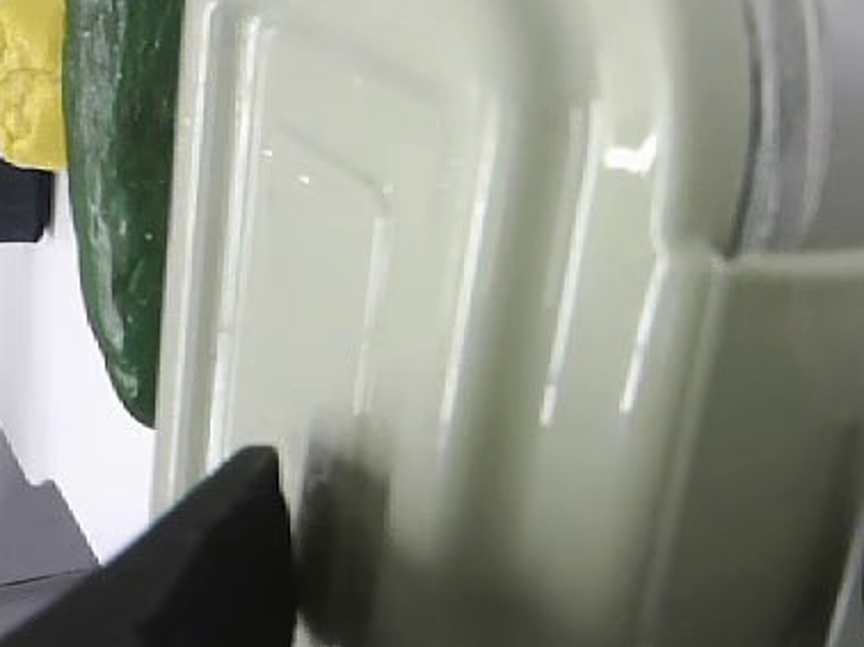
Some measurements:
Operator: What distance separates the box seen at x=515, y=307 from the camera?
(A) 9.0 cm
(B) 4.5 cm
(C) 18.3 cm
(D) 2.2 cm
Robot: A
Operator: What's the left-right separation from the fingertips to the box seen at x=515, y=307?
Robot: 0.5 cm to the left.
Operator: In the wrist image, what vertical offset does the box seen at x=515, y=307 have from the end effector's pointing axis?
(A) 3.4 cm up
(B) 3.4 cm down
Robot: A
